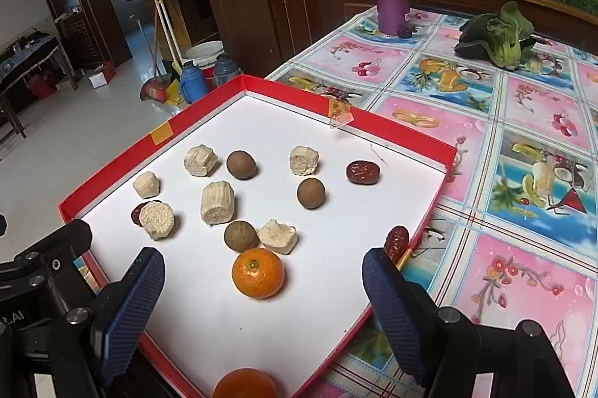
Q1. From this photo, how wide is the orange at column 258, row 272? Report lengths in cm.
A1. roughly 3.2 centimetres

